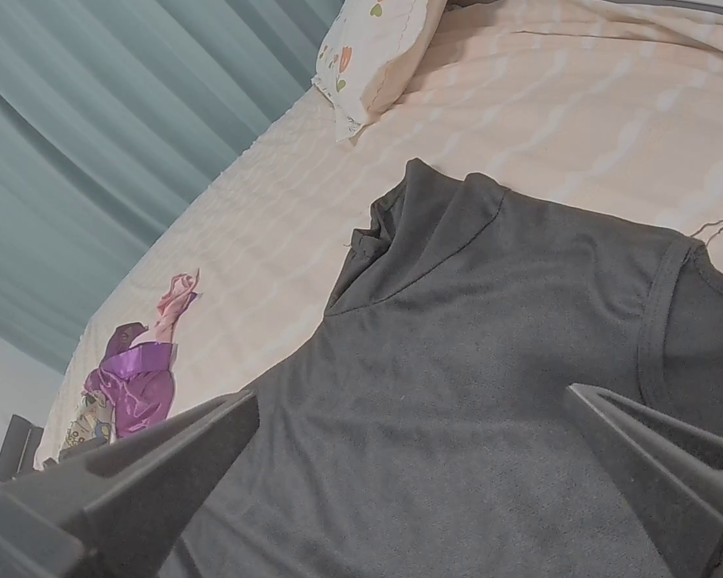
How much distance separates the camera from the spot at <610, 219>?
6 inches
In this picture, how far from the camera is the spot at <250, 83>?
49 inches
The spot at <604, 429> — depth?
3 inches
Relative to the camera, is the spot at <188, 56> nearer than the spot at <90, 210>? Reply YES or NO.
YES
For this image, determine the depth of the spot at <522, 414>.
6 inches
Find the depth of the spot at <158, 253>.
43 inches
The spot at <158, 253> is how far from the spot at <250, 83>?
31 inches
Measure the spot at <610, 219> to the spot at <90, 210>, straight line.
77 inches
